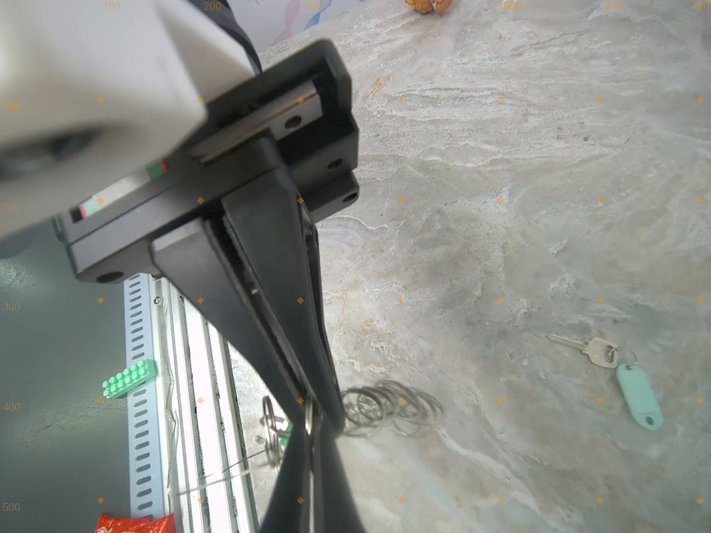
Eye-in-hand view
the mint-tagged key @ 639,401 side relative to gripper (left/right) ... right
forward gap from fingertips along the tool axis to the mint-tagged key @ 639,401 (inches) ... 4.8
